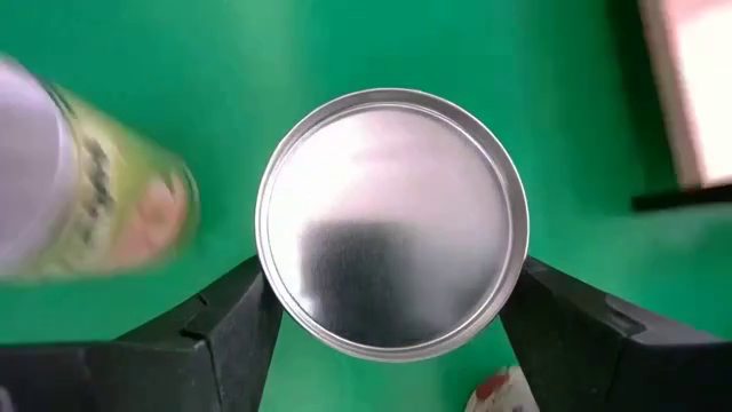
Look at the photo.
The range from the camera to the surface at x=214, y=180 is 211 mm.
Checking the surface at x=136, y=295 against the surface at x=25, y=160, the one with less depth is the surface at x=25, y=160.
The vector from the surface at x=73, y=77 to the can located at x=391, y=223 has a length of 221 mm.
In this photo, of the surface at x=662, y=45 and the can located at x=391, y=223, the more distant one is the surface at x=662, y=45.
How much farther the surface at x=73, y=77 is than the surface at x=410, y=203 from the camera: 114 mm.
